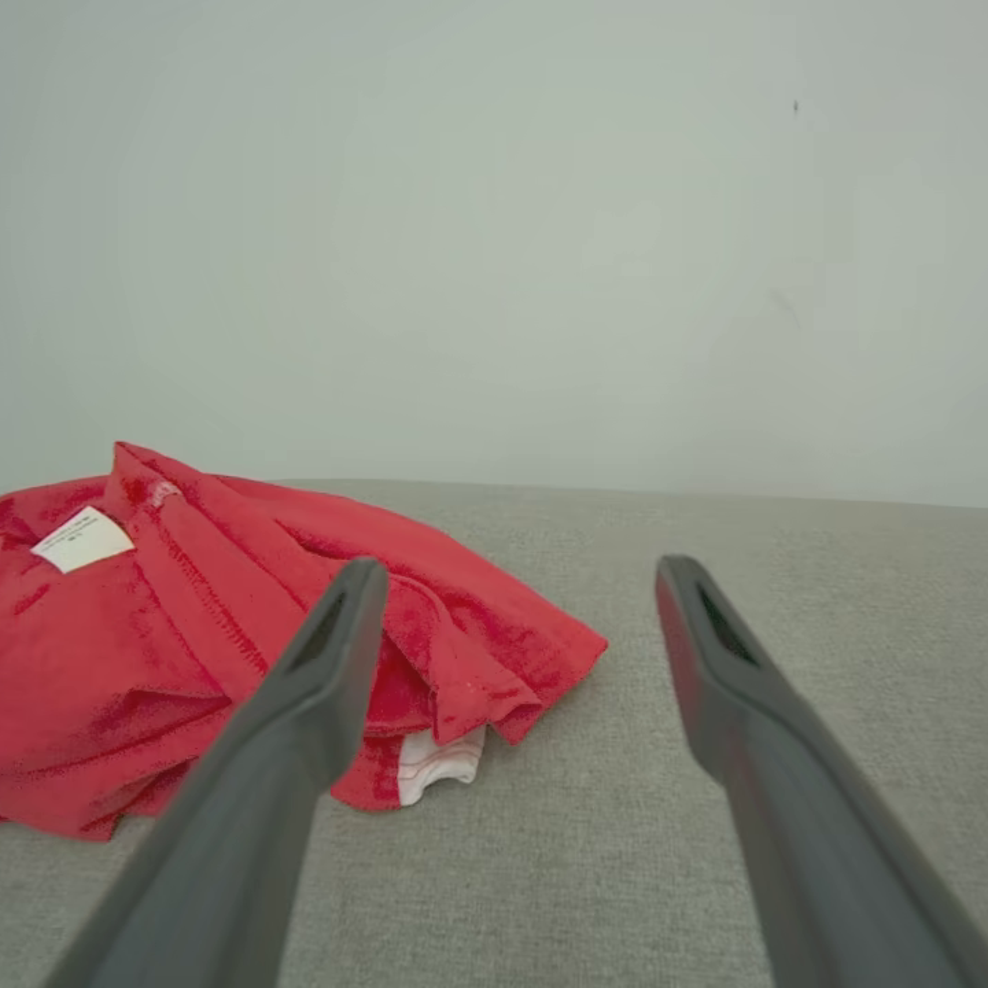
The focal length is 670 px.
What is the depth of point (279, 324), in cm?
68.7
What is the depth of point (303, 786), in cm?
7.5
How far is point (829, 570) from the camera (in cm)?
34.9
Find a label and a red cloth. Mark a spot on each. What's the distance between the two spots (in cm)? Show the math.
Label: at (88, 539), depth ≈ 23.9 cm
Red cloth: at (70, 677), depth ≈ 20.4 cm
Gap in the image plane ≈ 4.5 cm
Depth gap = 23.9 − 20.4 = 3.5 cm
Distance = √(gap in the image plane² + depth gap²) = √(4.5² + 3.5²) = 5.7 cm
